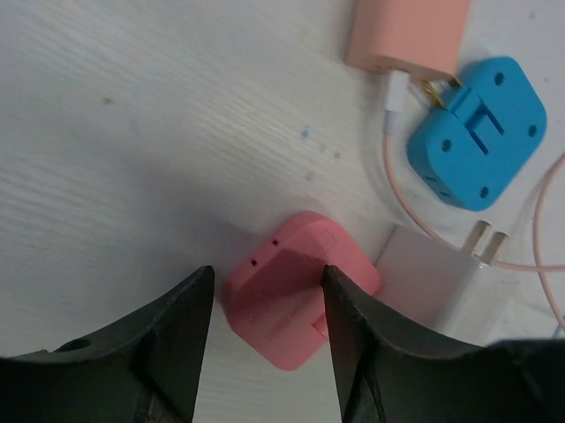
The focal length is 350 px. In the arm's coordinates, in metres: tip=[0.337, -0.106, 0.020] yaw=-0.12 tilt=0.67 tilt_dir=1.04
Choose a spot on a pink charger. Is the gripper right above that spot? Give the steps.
Pink charger: pixel (274, 295)
Going straight down, the gripper lands at: (269, 271)
Gap right in the image: about 0.000 m
Gap up in the image: about -0.009 m
Image right, in the arm's axes = (cos(yaw), sin(yaw)) = (cos(-0.12), sin(-0.12)) = (0.993, -0.120)
Image up, in the arm's axes = (-sin(yaw), cos(yaw)) = (0.120, 0.993)
Move = gap right * image right + gap up * image up = 0.000 * (0.993, -0.120) + (-0.009) * (0.120, 0.993) = (-0.001, -0.009) m
Target = tip + move = (0.337, -0.106) + (-0.001, -0.009) = (0.336, -0.115) m
Distance to move = sqrt((-0.001)^2 + (-0.009)^2) = 0.009 m
Lined up (within 0.02 m)? 0.009 < 0.02, so yes
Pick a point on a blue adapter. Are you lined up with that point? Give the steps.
Blue adapter: pixel (475, 141)
Going straight down, the gripper lands at: (269, 271)
Gap right in the image: about 0.100 m
Gap up in the image: about 0.054 m
Image right, in the arm's axes = (cos(yaw), sin(yaw)) = (cos(-0.12), sin(-0.12)) = (0.993, -0.120)
Image up, in the arm's axes = (-sin(yaw), cos(yaw)) = (0.120, 0.993)
Move = gap right * image right + gap up * image up = 0.100 * (0.993, -0.120) + 0.054 * (0.120, 0.993) = (0.106, 0.042) m
Target = tip + move = (0.337, -0.106) + (0.106, 0.042) = (0.443, -0.064) m
Distance to move = sqrt(0.106^2 + 0.042^2) = 0.114 m
Lined up (within 0.02 m)? 0.114 >= 0.02, so no
